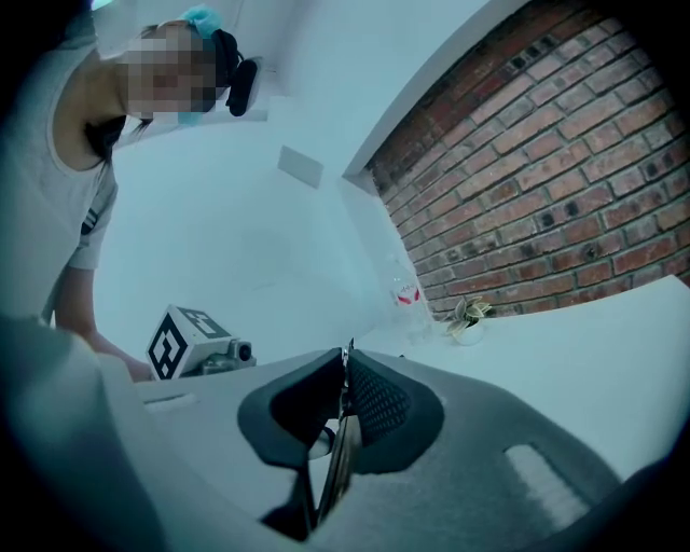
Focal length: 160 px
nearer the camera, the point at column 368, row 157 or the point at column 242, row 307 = The point at column 242, row 307.
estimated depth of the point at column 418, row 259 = 64 centimetres.
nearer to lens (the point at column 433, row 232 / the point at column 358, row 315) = The point at column 433, row 232.
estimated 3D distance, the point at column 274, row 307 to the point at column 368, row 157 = 70 centimetres.
